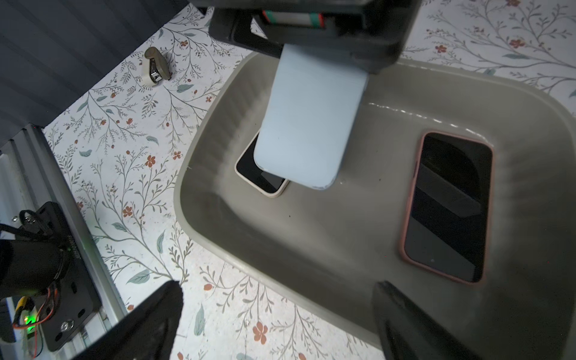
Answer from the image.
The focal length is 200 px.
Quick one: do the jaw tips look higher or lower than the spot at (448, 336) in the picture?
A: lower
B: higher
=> B: higher
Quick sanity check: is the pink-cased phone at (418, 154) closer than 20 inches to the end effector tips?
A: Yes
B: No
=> A: Yes
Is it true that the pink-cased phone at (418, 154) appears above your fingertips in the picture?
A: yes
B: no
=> A: yes
